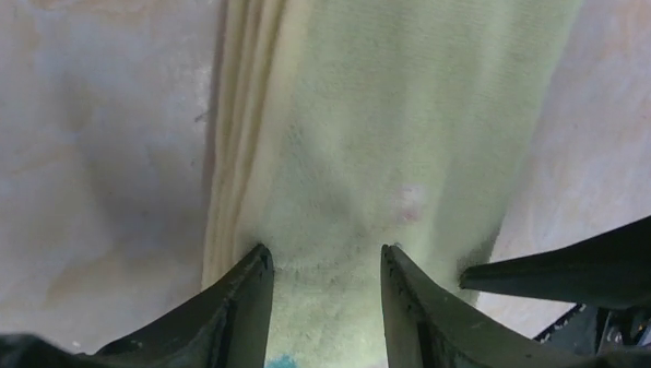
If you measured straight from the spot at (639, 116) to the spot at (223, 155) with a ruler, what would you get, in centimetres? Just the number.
28.5
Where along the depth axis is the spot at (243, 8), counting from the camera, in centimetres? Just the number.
11.8
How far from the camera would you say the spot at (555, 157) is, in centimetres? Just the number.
25.1
